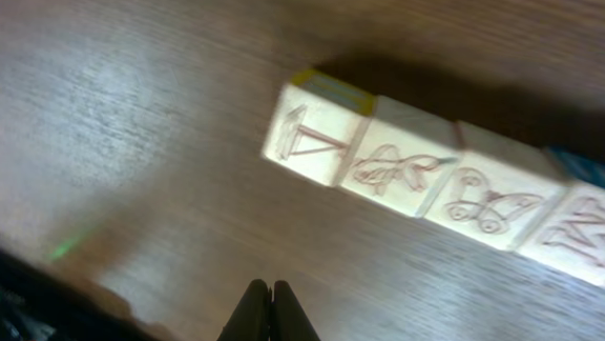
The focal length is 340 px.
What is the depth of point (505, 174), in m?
0.10
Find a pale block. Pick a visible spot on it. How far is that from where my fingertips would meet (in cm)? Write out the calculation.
Where the fingertips would meet: pixel (267, 298), depth ≈ 9.5 cm
Pale block: pixel (408, 153), depth ≈ 11.0 cm
Forward = object depth - fingertip depth = 11.0 - 9.5 = 1.5 cm
Right of the fingertips ≈ 4.5 cm
Down from the fingertips ≈ -4.1 cm
Distance = √(forward² + right² + down²) = √(1.5² + 4.5² + (-4.1)²) = 6.3 cm
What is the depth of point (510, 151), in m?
0.11
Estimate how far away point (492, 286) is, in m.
0.15
